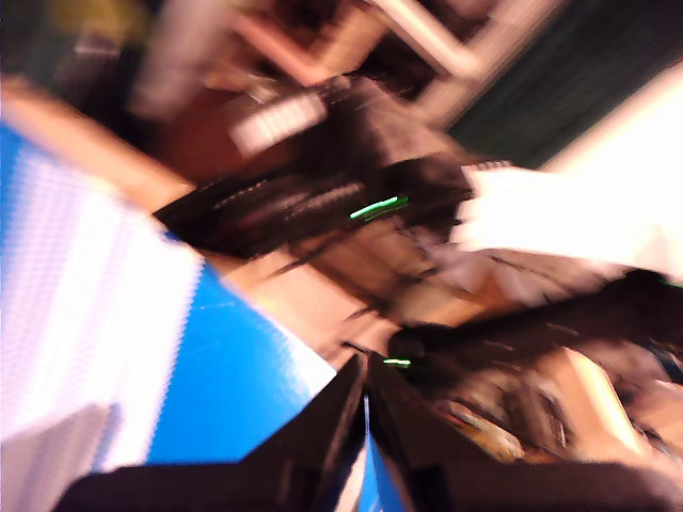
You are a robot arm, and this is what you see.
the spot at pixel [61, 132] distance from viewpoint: 51 cm.
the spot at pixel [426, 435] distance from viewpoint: 9 cm.
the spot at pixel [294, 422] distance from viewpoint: 9 cm.
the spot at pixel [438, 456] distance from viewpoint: 8 cm.
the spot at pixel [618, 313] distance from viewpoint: 47 cm.
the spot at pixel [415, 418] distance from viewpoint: 9 cm.
